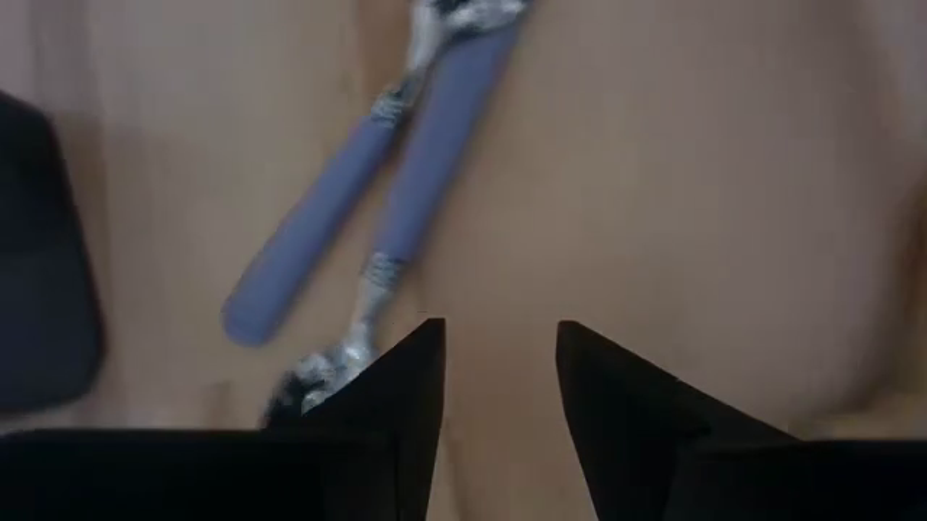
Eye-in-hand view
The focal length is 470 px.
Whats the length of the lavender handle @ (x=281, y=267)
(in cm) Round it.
Approximately 8 centimetres
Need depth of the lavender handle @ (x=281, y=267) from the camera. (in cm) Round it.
Approximately 15 centimetres
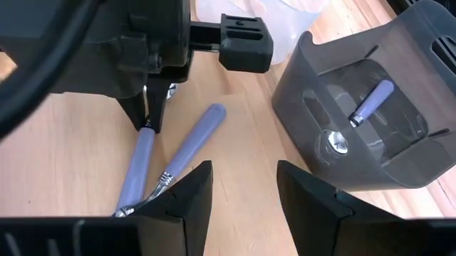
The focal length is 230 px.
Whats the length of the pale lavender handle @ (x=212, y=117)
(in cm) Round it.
Approximately 8 centimetres
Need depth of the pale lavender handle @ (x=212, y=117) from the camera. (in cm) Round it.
Approximately 22 centimetres
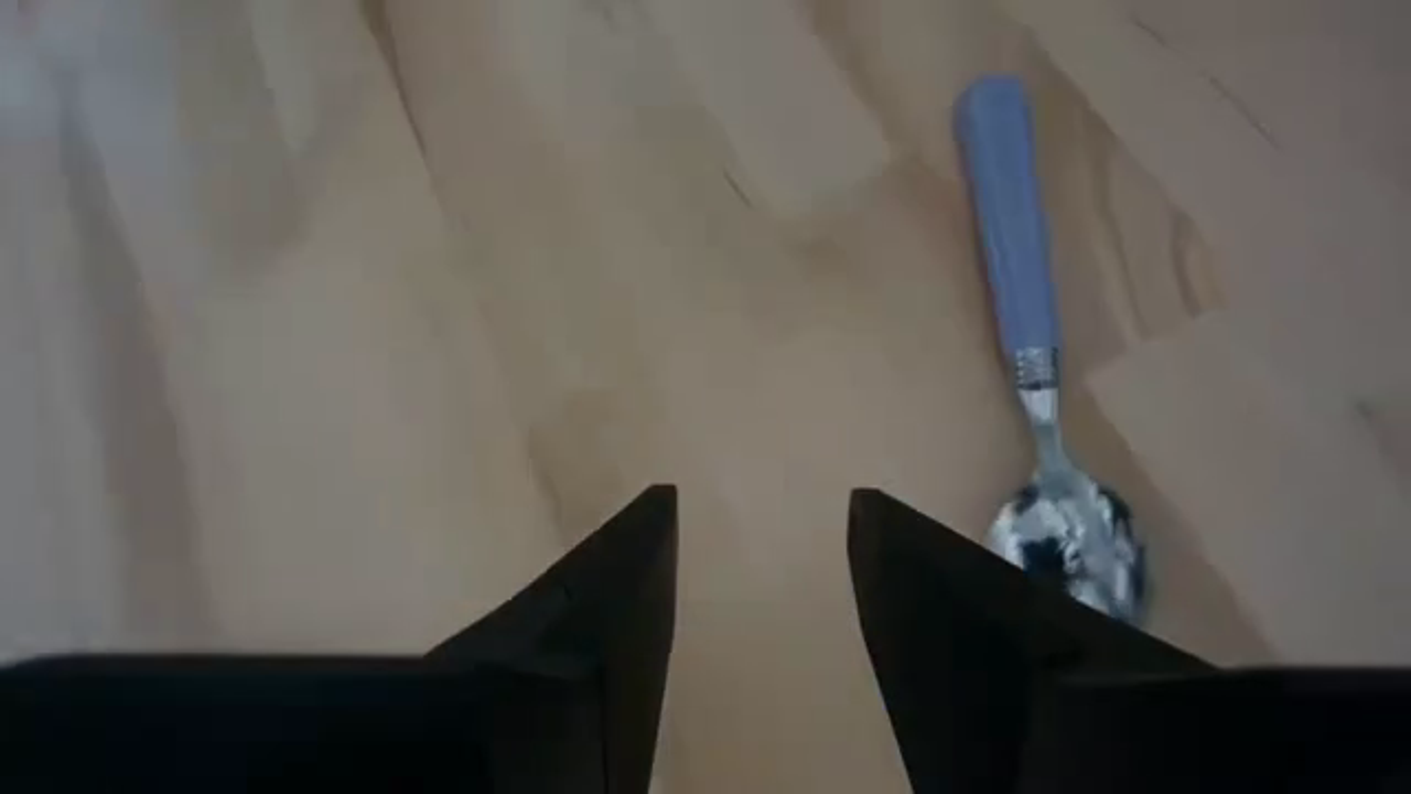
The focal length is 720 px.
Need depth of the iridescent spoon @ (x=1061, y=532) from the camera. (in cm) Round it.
Approximately 17 centimetres
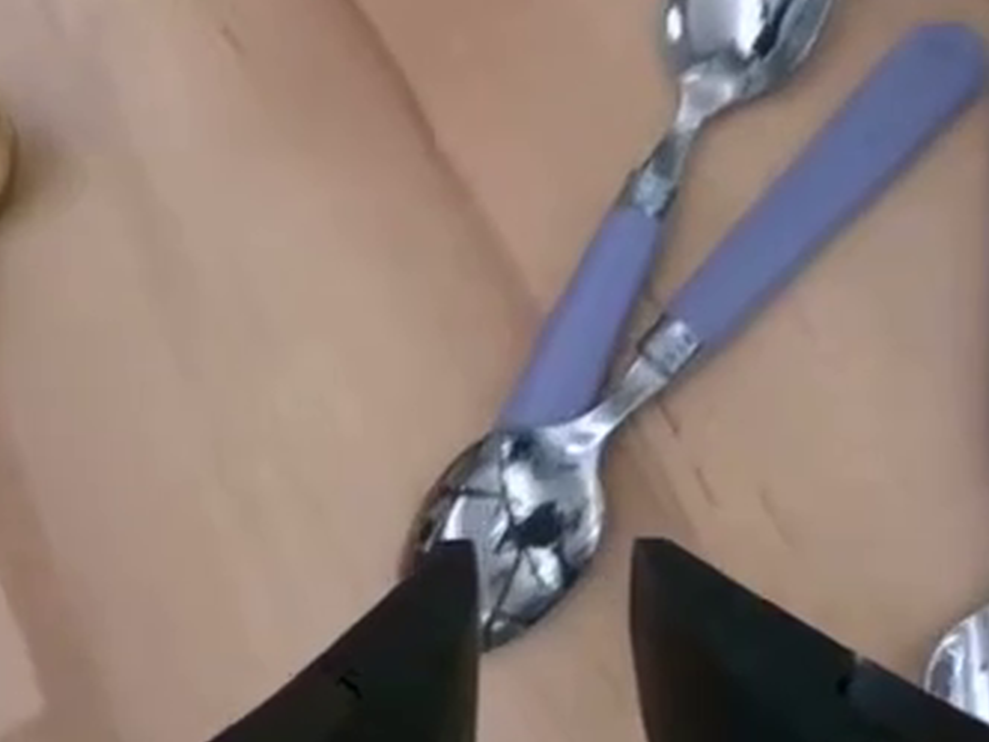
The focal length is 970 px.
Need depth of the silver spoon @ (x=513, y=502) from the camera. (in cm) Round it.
Approximately 19 centimetres
